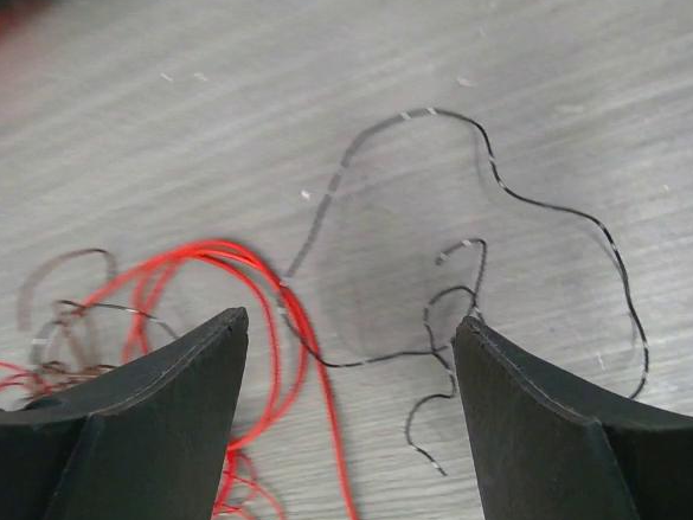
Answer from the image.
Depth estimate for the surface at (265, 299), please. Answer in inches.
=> 9.7
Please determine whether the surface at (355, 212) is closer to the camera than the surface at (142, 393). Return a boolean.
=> false
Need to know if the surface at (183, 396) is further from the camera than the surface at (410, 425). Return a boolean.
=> false
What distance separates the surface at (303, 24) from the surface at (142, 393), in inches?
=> 8.5
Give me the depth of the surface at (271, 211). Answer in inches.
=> 9.7
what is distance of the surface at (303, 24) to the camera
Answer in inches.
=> 9.5
